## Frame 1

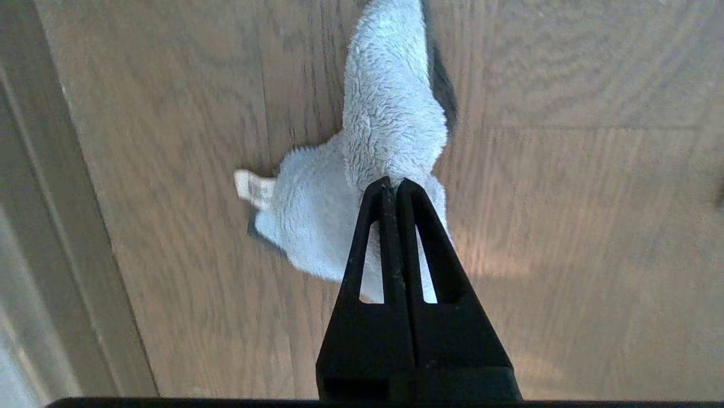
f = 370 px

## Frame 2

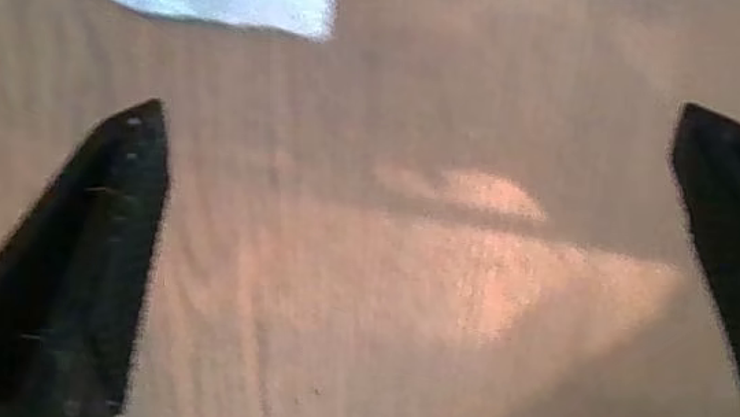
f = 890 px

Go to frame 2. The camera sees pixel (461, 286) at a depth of 48.1 cm.
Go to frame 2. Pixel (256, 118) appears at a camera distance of 42.4 cm.
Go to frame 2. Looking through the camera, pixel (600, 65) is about 40.7 cm away.
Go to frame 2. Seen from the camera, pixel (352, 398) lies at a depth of 52.9 cm.
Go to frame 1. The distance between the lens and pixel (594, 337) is 26.9 cm.
